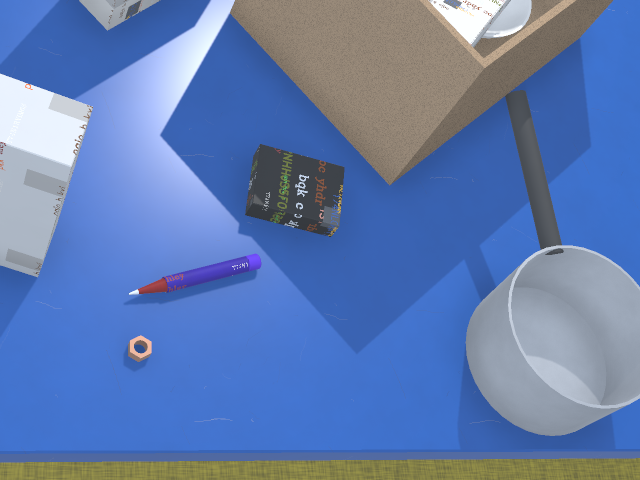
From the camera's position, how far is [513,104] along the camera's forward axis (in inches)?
44.71

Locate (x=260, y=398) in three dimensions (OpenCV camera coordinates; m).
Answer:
(-0.055, 0.146, 1.023)

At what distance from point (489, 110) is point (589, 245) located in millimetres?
193

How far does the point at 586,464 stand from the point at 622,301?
3.077 ft

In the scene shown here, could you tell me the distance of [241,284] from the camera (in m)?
1.069

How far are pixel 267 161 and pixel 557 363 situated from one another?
36.6cm

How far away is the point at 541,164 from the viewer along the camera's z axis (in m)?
1.123

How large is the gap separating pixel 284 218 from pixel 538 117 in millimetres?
375

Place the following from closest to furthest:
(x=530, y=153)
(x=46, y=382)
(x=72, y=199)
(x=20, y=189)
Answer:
1. (x=20, y=189)
2. (x=46, y=382)
3. (x=72, y=199)
4. (x=530, y=153)

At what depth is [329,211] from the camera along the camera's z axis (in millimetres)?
1111

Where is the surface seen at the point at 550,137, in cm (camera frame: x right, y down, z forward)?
(27.0, -12.0, 129.6)

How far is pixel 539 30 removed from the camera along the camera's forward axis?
1.066 meters

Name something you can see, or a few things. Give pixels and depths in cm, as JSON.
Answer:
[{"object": "pot", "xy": [555, 321], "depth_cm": 117.4}, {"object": "marker", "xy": [202, 275], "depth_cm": 104.2}]

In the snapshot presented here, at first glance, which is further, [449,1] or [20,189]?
[449,1]

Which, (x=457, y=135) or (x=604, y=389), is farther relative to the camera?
(x=457, y=135)

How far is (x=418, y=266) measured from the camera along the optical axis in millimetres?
1150

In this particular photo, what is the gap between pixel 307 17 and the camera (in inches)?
44.51

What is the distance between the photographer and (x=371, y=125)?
3.779 ft
